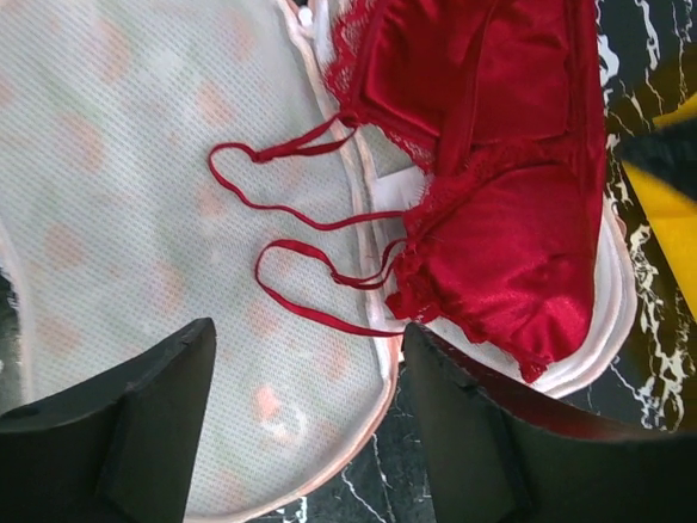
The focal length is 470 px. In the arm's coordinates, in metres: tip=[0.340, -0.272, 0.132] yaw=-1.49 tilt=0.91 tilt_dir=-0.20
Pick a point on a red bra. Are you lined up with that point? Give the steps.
Red bra: pixel (475, 73)
Going straight down, the gripper lands at: (240, 304)
Error right in the picture ~ 0.115 m
Error up in the picture ~ 0.127 m
Picture right, in the arm's axes = (cos(yaw), sin(yaw)) = (cos(-1.49), sin(-1.49)) = (0.081, -0.997)
Picture up, in the arm's axes = (-sin(yaw), cos(yaw)) = (0.997, 0.081)
Move = error right * picture right + error up * picture up = 0.115 * (0.081, -0.997) + 0.127 * (0.997, 0.081) = (0.136, -0.104) m
Goal = tip + move = (0.340, -0.272) + (0.136, -0.104) = (0.476, -0.376) m
Distance to move = sqrt(0.136**2 + (-0.104)**2) = 0.171 m
Lined up (within 0.02 m)? 0.171 >= 0.02, so no
